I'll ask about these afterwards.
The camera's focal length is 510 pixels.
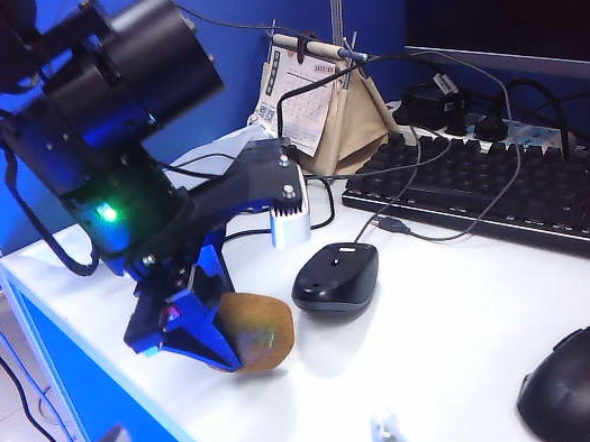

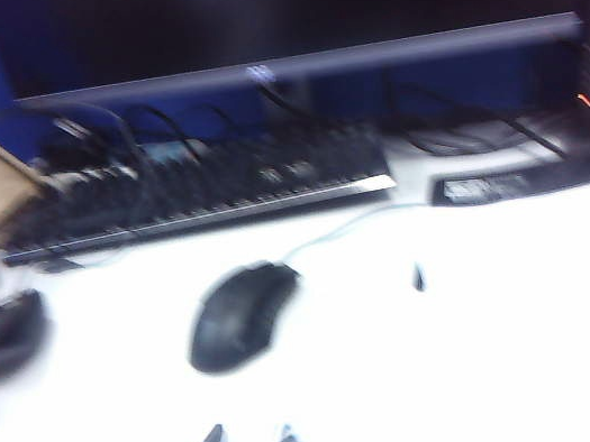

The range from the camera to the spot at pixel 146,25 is 55 cm.
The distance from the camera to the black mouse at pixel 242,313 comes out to 37 cm.
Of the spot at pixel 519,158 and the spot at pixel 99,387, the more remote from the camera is the spot at pixel 519,158.
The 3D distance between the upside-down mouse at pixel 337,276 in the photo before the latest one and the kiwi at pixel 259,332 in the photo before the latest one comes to 9 cm.
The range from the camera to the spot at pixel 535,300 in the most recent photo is 37 cm.
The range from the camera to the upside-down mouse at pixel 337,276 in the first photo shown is 40 cm.
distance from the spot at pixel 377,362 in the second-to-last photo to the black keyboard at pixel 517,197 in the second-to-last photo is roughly 23 cm
